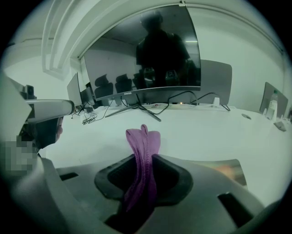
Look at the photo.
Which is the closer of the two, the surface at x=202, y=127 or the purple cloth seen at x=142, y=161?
purple cloth seen at x=142, y=161
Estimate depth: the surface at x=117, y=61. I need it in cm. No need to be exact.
24
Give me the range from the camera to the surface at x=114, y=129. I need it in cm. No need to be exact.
26
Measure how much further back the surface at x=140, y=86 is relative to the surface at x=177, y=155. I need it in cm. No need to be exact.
15
